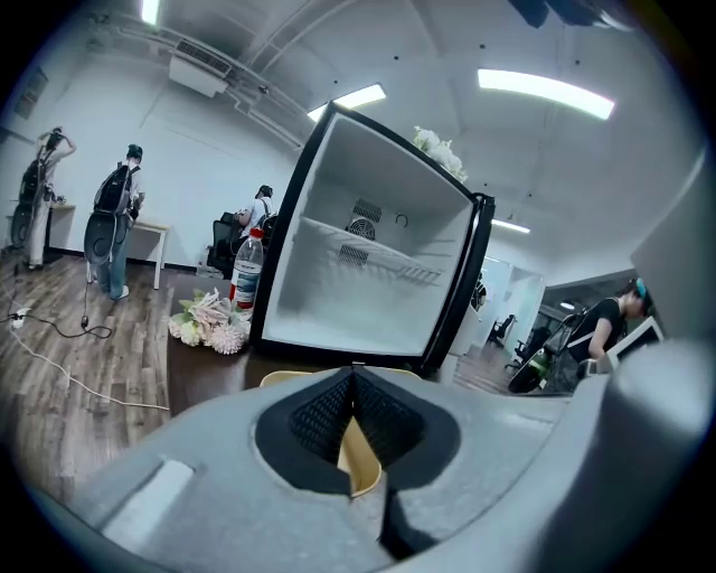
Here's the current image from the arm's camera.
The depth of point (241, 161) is 87.2 in.
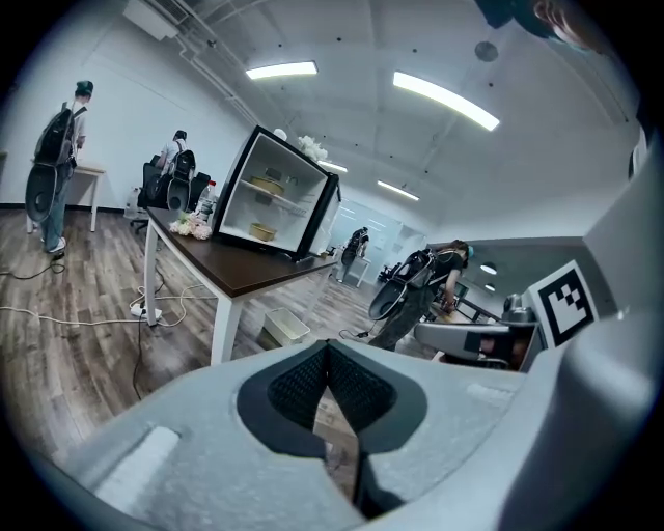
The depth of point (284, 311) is 57.7 in.
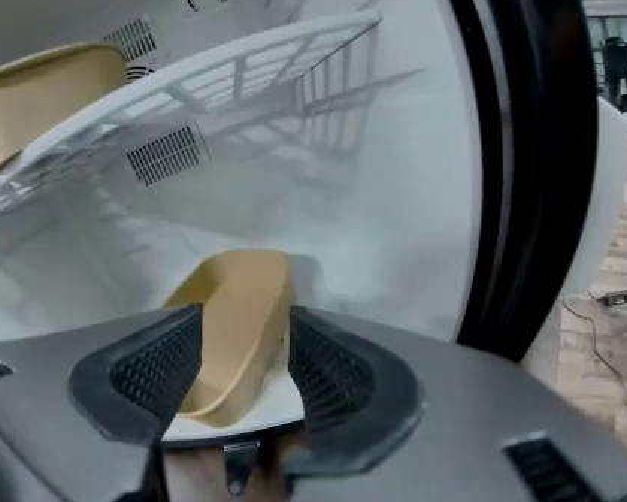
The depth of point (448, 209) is 4.6 in.
